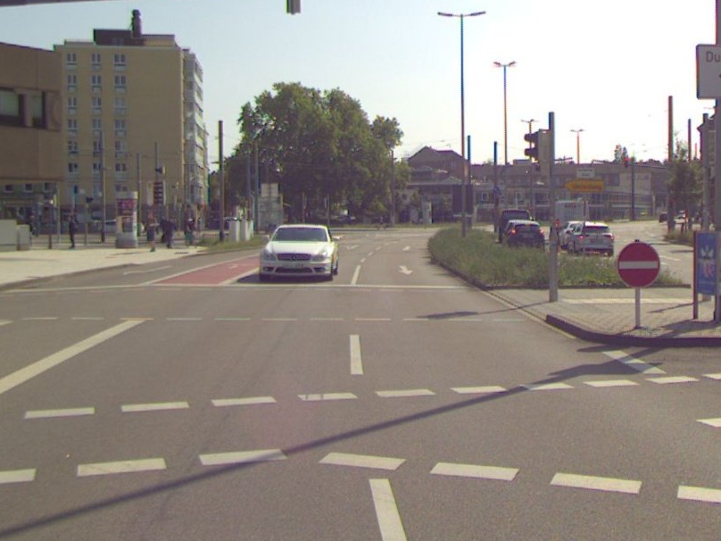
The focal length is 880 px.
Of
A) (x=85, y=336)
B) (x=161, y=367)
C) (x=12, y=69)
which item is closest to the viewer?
(x=161, y=367)

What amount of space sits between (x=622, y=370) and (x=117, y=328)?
6.67 meters

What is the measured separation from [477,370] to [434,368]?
435mm

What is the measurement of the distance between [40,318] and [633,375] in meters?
8.25

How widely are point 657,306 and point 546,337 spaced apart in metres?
3.16

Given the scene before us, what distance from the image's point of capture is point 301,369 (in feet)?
28.4

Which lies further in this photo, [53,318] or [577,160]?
[577,160]

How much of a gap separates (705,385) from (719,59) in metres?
6.14

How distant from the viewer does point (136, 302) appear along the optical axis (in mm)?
15135

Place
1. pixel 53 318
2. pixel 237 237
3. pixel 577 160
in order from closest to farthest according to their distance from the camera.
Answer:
pixel 53 318 < pixel 577 160 < pixel 237 237

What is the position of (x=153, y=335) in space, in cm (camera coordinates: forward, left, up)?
(1105, 250, -75)

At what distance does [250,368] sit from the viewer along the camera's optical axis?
849 cm

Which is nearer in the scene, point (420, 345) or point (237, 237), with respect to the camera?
point (420, 345)

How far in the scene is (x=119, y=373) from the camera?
8.44 meters

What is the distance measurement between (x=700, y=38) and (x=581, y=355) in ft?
17.6

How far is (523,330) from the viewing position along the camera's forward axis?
11.5 m

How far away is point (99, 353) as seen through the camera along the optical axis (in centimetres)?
975

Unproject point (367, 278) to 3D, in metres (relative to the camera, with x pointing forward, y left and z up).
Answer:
(21.08, -0.19, -0.16)

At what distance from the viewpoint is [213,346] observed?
1009 centimetres

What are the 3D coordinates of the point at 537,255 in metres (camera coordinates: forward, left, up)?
(19.98, -4.09, 0.33)

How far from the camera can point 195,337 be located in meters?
10.9

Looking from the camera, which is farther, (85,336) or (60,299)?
(60,299)

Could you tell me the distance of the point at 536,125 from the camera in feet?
54.4
